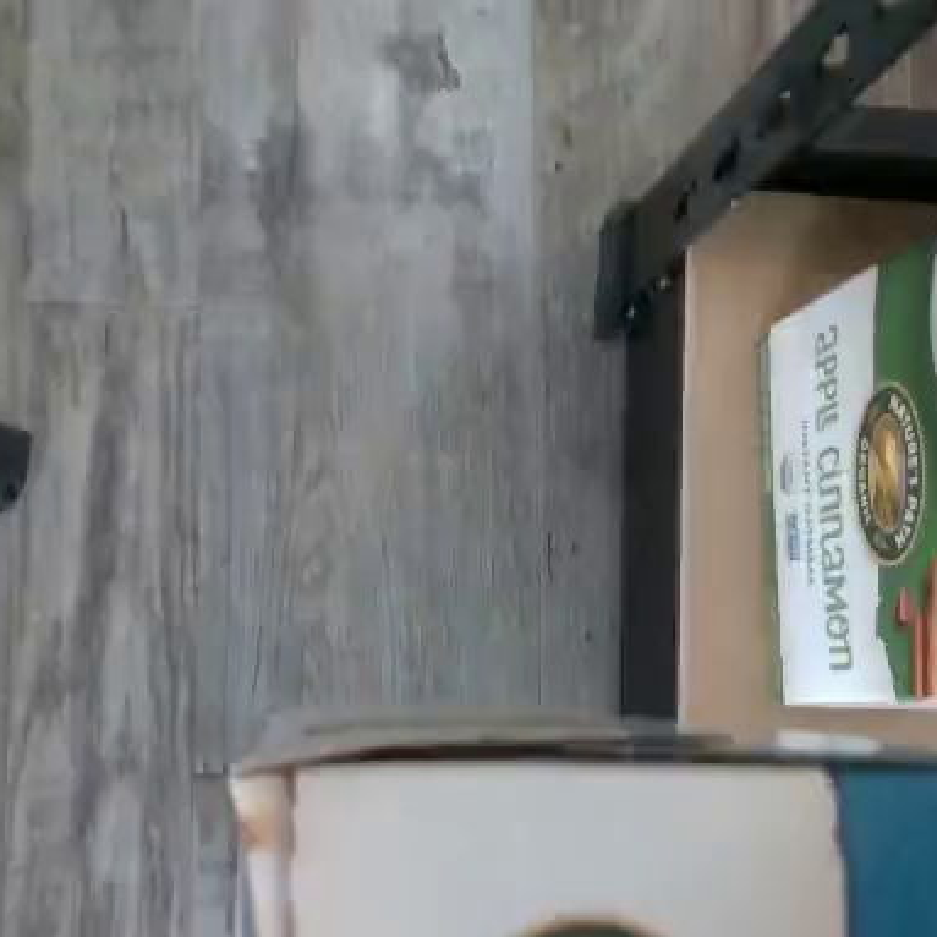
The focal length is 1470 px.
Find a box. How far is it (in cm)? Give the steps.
Position in the image: (896, 373)
Endpoints: (894, 258), (894, 703)
Size in pixels = 703 - 258 = 445 px
Actual size: about 12.2 cm
Depth = focal length * actual size / size in pixels = 1470 * 12.2 / 445 = 40.3 cm
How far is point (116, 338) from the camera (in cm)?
57.0
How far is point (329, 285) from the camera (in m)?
0.58
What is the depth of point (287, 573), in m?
0.56
